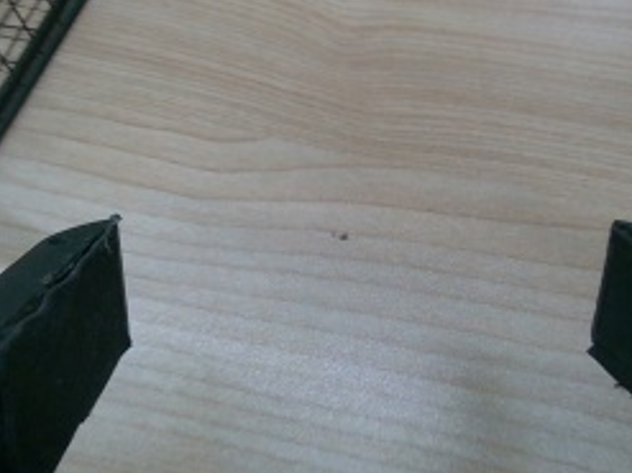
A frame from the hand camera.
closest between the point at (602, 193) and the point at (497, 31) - the point at (602, 193)
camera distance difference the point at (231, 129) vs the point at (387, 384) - 2.9 cm
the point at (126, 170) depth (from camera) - 15.1 cm
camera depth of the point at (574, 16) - 17.5 cm
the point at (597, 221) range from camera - 14.5 cm
